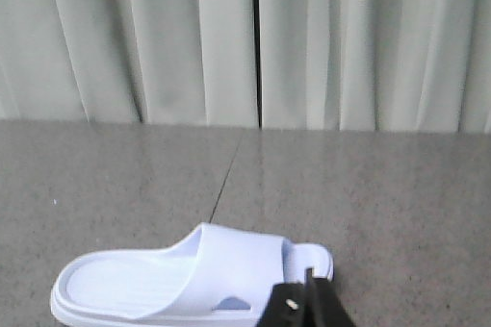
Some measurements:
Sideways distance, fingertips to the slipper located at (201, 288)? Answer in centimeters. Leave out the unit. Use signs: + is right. -7.7
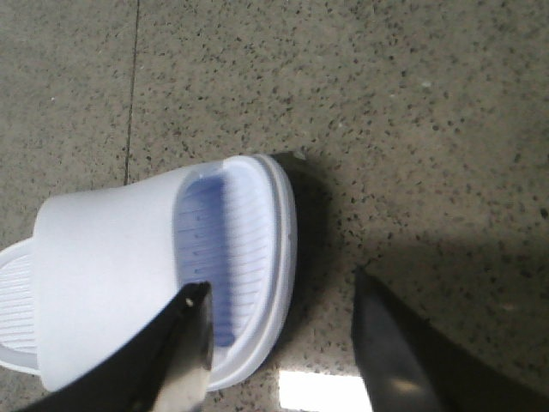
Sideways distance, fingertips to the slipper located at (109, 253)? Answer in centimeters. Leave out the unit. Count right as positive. -7.3
